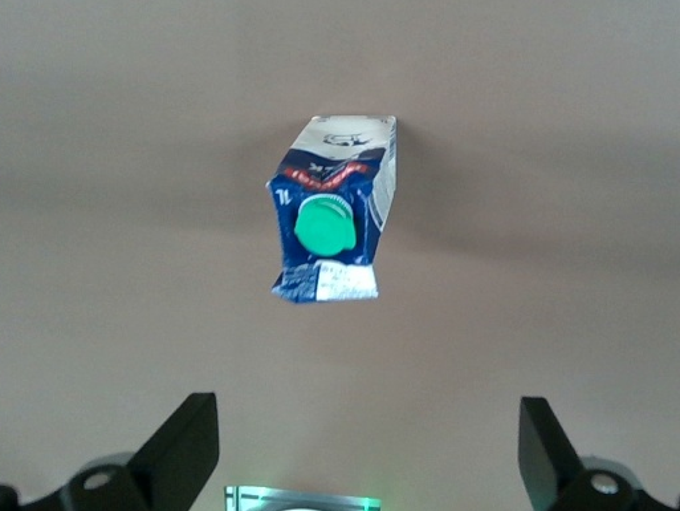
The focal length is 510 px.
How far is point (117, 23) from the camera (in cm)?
42.6
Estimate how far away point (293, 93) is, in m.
0.447
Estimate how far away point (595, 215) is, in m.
0.486
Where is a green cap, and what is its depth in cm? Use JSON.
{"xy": [325, 224], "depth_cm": 28.0}
